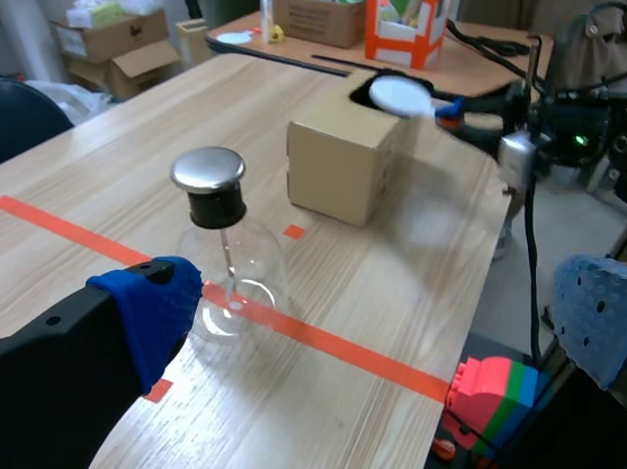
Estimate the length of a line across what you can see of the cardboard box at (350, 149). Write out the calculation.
Physical size ≈ 12.8 cm
Endpoints: (301, 115), (392, 179)
Size in pixels = √((392 − 301)² + (179 − 115)²) = 111 px
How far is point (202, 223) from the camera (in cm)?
31.0
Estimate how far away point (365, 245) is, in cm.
47.8
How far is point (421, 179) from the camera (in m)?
0.577
